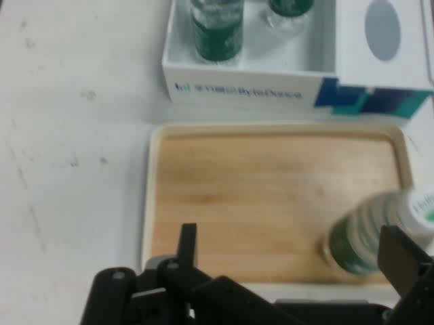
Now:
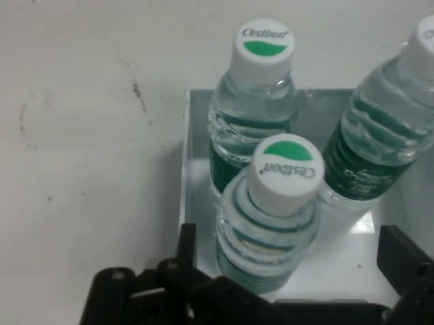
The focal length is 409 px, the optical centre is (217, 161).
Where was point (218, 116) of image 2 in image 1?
out of view
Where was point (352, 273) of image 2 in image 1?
[281, 66]
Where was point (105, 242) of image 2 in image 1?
[128, 41]
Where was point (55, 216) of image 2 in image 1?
[98, 25]
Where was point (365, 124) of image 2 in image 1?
out of view
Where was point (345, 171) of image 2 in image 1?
out of view
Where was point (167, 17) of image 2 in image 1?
out of view
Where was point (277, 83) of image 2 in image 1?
out of view
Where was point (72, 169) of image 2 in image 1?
out of view
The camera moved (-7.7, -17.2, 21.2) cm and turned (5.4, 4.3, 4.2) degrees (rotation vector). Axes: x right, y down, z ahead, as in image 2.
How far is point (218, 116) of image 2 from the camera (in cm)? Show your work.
Match in image 1: out of view, so can't triangulate
Depth ≈ 25.5 cm
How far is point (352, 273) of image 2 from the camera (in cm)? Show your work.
Match in image 1: (281, 66)
Lens distortion: small
Corrected for the turn = (281, 66) rotated by (-5.4, -4.3, -4.2) degrees = (243, 103)
Disparity in y = 103 − 273 = -170 px
Pixels from centre = 103 − 161 = -58 px
Depth = (focal length × move down − pixels from centre × move ahead) / disparity = (409 × (-17.2) − (-58) × 21.2) / (-170) = (-7034.8 − (-1229.6)) / (-170) = -5805.2 / (-170) = 34.1 cm
